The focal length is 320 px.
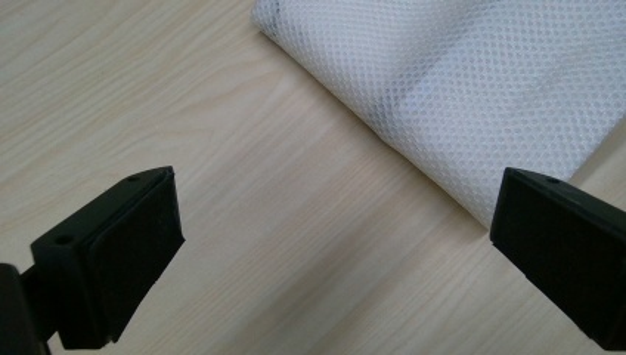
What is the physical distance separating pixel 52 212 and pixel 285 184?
0.440 feet

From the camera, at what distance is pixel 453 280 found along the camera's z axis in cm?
16.6

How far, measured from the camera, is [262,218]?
0.18 m

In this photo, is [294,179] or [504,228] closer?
[504,228]

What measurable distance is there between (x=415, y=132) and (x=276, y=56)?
104 millimetres

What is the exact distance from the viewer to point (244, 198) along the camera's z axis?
7.13 inches

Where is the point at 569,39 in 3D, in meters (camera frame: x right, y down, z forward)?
(0.140, -0.076, 0.174)

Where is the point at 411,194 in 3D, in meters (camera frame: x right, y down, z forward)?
(0.055, 0.009, 0.180)

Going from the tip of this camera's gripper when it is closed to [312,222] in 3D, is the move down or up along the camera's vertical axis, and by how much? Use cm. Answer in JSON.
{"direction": "down", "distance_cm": 2.3}

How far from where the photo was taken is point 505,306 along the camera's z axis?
16.2 centimetres

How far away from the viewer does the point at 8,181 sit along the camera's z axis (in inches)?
7.36

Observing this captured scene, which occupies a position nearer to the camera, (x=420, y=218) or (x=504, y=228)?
(x=504, y=228)

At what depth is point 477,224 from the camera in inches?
6.86

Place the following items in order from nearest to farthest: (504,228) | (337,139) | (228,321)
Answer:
(504,228) < (228,321) < (337,139)

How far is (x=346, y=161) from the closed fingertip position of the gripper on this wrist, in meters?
0.08

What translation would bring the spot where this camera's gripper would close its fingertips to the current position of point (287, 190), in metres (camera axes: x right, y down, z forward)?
(-0.025, 0.005, 0.070)

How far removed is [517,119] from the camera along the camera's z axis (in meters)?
0.16

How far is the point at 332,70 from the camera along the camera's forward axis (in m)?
0.18

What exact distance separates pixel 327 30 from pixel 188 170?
0.374ft

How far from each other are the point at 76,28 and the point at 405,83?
0.734 feet

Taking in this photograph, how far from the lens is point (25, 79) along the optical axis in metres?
0.21

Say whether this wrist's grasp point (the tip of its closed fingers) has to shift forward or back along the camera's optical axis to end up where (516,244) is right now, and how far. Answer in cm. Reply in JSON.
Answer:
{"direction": "back", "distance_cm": 2.9}

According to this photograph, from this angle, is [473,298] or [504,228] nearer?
[504,228]

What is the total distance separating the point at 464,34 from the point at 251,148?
0.14 meters

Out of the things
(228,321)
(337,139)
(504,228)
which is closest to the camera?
(504,228)

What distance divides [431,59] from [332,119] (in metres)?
0.06

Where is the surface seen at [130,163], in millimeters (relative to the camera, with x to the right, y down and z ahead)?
(-108, -8, 189)
